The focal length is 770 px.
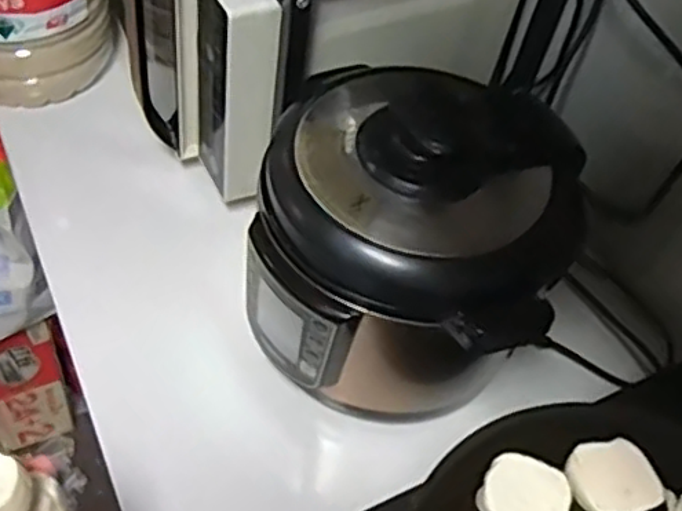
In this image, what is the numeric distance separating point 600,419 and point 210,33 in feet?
1.63

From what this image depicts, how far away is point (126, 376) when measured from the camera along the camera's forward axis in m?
0.86

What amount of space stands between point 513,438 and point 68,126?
2.215 ft

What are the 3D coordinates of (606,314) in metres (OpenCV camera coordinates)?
(0.265, 0.057, 0.844)

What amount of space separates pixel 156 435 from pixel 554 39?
2.008ft

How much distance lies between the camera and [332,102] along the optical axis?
0.71 m

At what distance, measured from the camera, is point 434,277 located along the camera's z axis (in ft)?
2.01

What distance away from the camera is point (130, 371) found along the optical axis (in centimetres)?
85.9

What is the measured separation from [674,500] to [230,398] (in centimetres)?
43.8

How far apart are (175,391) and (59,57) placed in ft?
1.47

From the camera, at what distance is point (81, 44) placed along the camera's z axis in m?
0.94

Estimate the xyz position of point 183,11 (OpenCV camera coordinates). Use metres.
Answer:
(-0.162, -0.250, 0.753)

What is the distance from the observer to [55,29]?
2.923 ft

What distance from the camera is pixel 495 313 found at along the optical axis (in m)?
0.62

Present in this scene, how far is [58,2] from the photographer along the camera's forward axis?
0.86 metres

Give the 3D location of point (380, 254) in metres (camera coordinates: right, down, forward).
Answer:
(0.027, -0.003, 0.617)

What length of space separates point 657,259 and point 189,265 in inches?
19.68

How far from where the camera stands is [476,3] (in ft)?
2.73
